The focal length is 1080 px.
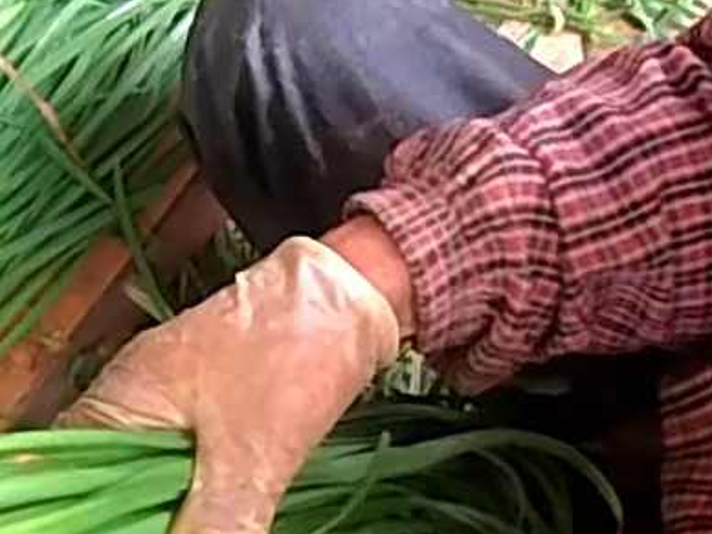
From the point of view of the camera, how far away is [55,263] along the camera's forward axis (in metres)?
0.634

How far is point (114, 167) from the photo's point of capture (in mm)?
643

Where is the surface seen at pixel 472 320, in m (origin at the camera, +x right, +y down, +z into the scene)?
(0.040, 0.018, 0.383)

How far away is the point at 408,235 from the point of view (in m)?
0.361

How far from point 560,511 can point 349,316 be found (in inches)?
6.92

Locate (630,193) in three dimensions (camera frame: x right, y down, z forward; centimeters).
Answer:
(9.3, -2.6, 37.5)

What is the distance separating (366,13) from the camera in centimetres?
47.0

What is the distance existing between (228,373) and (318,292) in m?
0.041

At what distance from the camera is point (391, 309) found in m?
0.358

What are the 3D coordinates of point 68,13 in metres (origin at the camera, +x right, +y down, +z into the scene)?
(-0.179, -0.158, 0.653)

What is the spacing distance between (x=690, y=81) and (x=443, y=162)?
9.3 cm

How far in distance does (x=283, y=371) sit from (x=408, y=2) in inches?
8.42

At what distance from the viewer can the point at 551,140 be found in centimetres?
37.7

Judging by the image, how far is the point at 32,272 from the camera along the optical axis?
62.7 centimetres

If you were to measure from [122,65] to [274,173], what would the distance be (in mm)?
213

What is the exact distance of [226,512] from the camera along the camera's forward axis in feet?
1.044

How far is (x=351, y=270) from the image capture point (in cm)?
35.7
